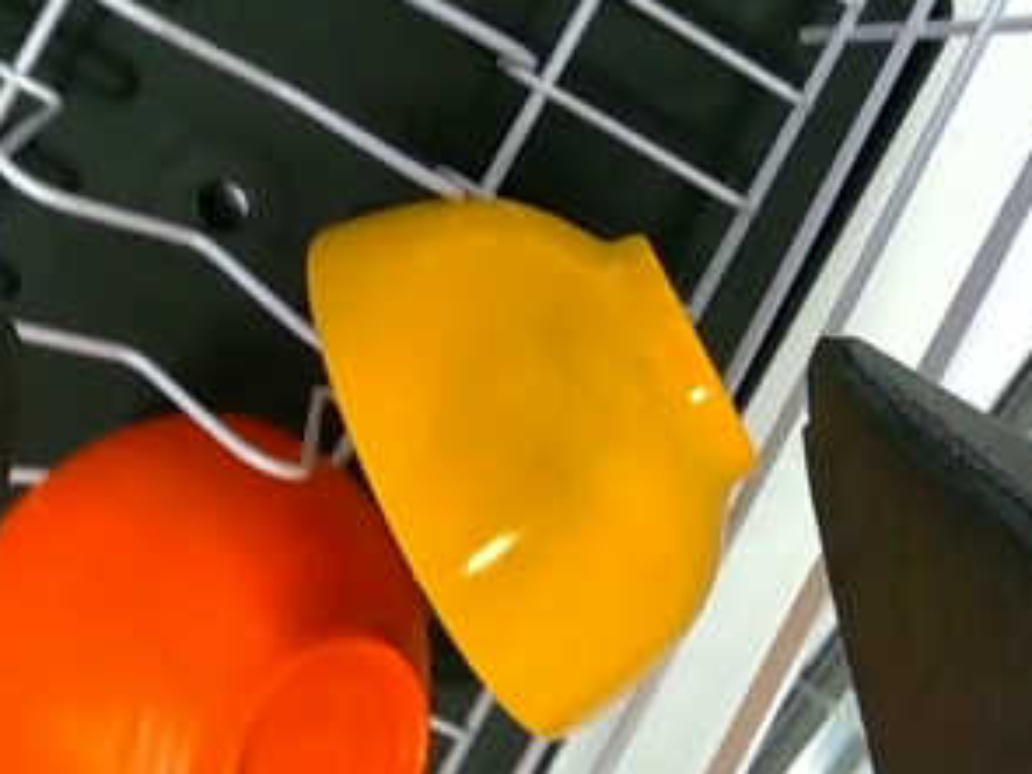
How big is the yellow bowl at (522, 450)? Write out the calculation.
Physical size: about 9.9 cm
Edge pixels: (430, 201), (660, 661)
Size in pixels = sqrt((660 - 430)^2 + (661 - 201)^2) = 514 px
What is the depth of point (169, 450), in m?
0.273
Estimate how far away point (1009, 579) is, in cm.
9.3
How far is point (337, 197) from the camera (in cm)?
36.2
